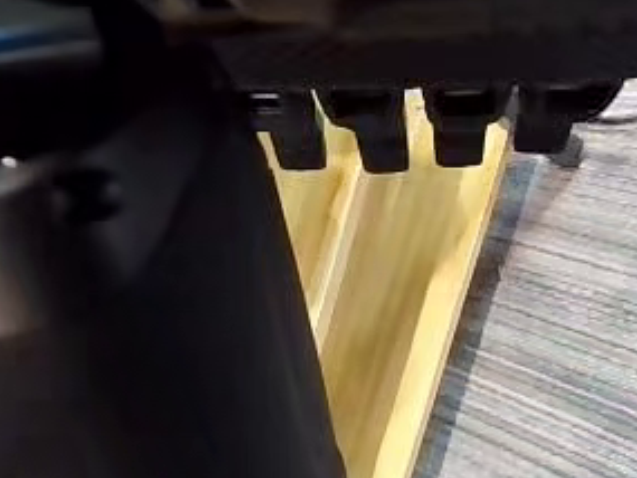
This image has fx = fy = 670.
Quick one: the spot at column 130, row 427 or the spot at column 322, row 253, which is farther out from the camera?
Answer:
spot at column 322, row 253
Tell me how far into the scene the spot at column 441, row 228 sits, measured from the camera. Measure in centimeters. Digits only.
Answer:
55.7
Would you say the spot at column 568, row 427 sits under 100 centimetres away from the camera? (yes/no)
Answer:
yes
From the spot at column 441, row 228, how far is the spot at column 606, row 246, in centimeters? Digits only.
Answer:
15.5
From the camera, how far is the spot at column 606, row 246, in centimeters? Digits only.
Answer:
57.7
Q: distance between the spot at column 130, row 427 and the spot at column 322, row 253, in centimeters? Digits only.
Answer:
35.3
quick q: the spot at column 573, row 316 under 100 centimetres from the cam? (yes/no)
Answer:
yes
